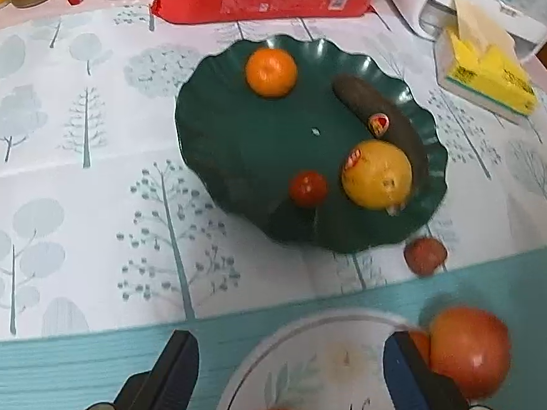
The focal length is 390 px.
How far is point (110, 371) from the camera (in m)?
0.215
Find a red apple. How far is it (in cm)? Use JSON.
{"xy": [470, 350], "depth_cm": 21.4}
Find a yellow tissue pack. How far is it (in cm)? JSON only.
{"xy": [489, 75], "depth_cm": 38.6}
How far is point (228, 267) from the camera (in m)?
0.264
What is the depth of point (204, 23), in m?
0.376
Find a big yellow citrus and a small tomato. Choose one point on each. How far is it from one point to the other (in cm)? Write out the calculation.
Big yellow citrus: pixel (377, 175), depth ≈ 26.9 cm
Small tomato: pixel (309, 188), depth ≈ 27.7 cm
Gap in the image plane ≈ 5.0 cm
Depth gap = 27.7 − 26.9 = 0.8 cm
Total distance = √(gap in the image plane² + depth gap²) = √(5.0² + 0.8²) = 5.1 cm
